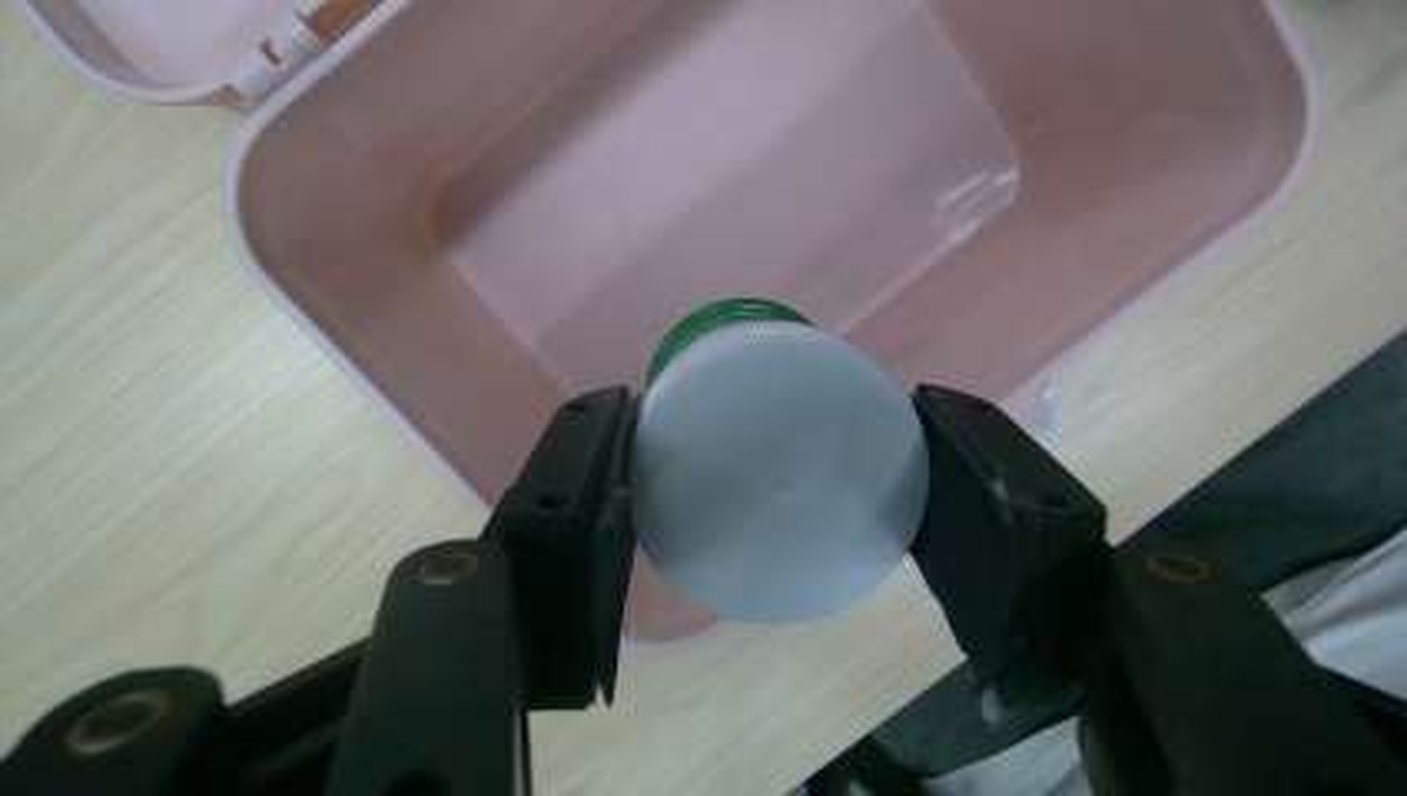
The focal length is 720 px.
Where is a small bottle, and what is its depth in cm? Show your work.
Position in the image: (778, 459)
Opposite edges: (749, 622), (809, 326)
Span in pixels = √((809 - 749)² + (622 - 326)²) = 302 px
Real span ≈ 4.1 cm
Distance = focal length × real span / span in pixels = 720 × 4.1 / 302 = 9.8 cm
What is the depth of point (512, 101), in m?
0.265
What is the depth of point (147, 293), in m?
0.271
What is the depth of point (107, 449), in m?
0.283
